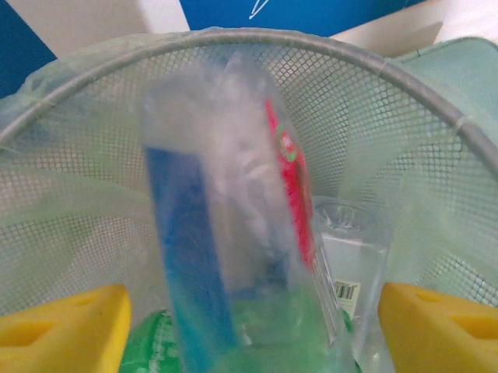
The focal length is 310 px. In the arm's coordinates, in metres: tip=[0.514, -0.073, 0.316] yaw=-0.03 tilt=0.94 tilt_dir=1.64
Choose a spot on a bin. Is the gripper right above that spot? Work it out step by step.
Bin: at (365, 70)
Spot straight below the gripper: (261, 305)
Error right in the picture ≈ 0.052 m
Error up in the picture ≈ 0.101 m
Picture right, in the arm's axes = (cos(yaw), sin(yaw)) = (cos(-0.03), sin(-0.03)) = (1.000, -0.030)
Picture up, in the arm's axes = (-sin(yaw), cos(yaw)) = (0.030, 1.000)
Move = error right × picture right + error up × picture up = 0.052 × (1.000, -0.030) + 0.101 × (0.030, 1.000) = (0.055, 0.099) m
Goal = tip + move = (0.514, -0.073) + (0.055, 0.099) = (0.569, 0.026) m
Distance to move = √(0.055² + 0.099²) = 0.113 m
Lined up (within 0.02 m)? 0.113 ≥ 0.02, so no
